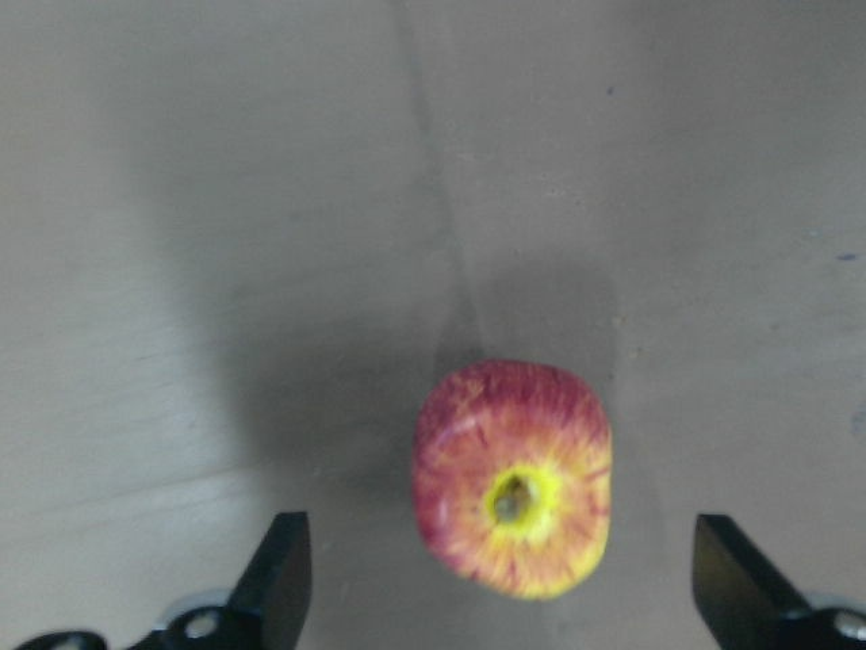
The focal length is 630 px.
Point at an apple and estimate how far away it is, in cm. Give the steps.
Position in the image: (512, 459)
Opposite edges: (508, 594), (514, 360)
Apparent size = √((514 − 508)² + (594 − 360)²) = 234 px
Actual size ≈ 6.4 cm
Distance from the camera = focal length × actual size / apparent size = 630 × 6.4 / 234 = 17.2 cm
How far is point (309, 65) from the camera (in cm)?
19.6
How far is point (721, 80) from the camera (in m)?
0.200
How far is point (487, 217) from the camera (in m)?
0.209
